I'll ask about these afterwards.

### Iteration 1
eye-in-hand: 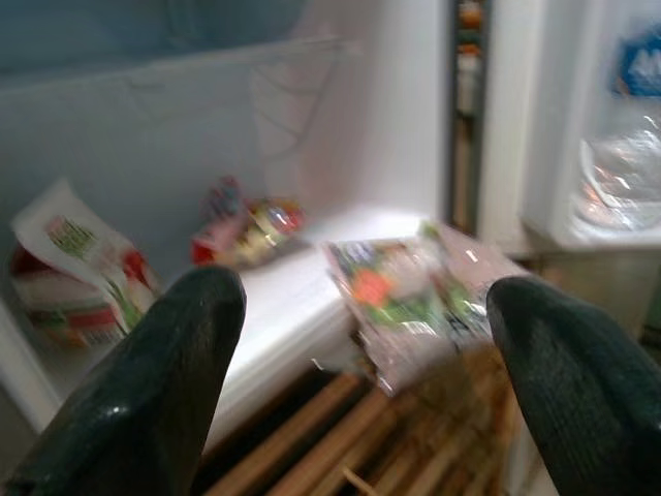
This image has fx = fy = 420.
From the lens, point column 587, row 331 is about 0.069 m away.
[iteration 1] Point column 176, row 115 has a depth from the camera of 0.404 m.

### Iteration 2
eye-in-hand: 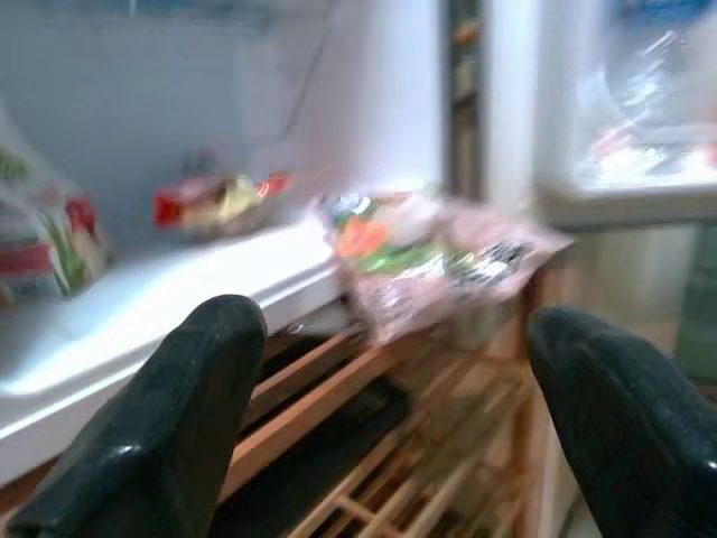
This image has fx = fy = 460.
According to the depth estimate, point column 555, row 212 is 0.366 m from the camera.
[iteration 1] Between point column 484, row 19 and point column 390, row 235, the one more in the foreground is point column 484, row 19.
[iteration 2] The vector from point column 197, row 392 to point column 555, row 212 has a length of 0.358 m.
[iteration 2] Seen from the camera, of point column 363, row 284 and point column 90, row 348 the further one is point column 363, row 284.
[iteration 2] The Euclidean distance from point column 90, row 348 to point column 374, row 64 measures 0.344 m.
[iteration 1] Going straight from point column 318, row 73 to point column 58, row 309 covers 0.343 m.
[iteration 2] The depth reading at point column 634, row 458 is 0.063 m.
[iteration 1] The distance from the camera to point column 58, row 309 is 0.294 m.
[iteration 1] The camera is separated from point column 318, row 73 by 0.461 m.
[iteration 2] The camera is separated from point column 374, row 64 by 0.428 m.
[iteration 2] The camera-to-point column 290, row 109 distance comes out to 0.506 m.
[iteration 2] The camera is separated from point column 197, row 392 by 0.065 m.
